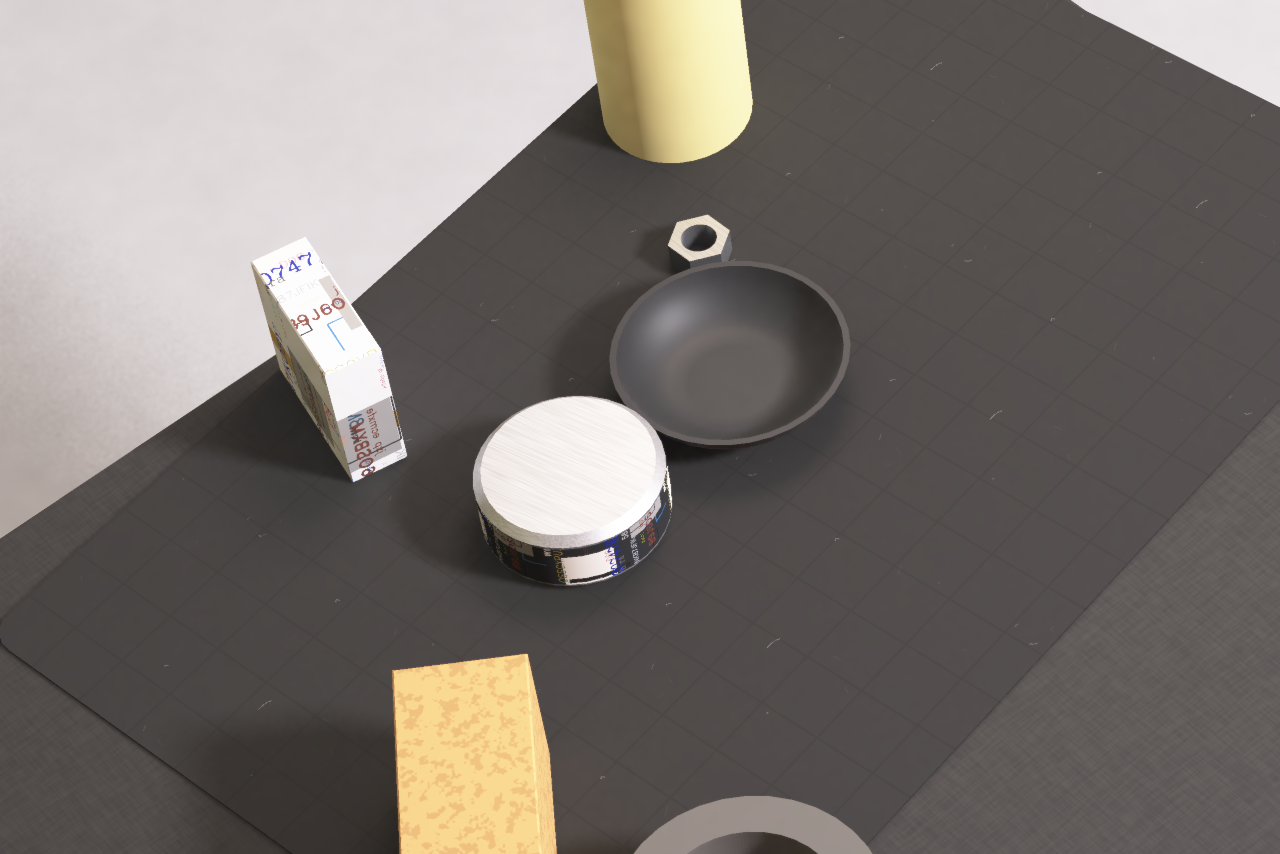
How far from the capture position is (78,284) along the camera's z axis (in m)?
2.798

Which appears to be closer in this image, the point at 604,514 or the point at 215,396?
the point at 604,514

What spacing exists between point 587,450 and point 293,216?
118.3 cm

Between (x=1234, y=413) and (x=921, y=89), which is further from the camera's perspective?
(x=921, y=89)

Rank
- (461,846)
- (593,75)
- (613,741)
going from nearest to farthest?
(461,846)
(613,741)
(593,75)

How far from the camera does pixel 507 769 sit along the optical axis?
1521 mm

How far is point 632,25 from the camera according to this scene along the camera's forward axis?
5.756 ft

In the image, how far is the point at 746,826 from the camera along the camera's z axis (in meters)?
1.522

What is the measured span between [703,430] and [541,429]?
0.077 metres

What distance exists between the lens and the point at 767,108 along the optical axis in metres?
1.839

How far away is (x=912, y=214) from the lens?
1785 millimetres

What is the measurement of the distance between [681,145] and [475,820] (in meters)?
0.429

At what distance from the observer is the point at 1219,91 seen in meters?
1.814

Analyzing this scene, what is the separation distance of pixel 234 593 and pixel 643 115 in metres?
0.307

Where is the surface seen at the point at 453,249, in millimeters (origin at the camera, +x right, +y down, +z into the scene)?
(-88, -84, 1803)

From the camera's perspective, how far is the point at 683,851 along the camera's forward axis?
1518 mm

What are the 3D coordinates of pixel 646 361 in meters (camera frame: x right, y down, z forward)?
(0.003, -0.030, 1.732)
